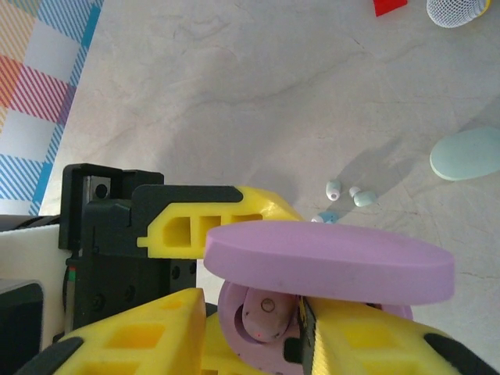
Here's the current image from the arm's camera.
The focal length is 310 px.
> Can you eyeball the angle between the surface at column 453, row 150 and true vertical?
87 deg
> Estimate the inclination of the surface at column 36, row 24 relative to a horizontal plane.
90 deg
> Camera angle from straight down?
29 deg
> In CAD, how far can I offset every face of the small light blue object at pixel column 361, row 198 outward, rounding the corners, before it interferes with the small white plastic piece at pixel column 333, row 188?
0.4 inches
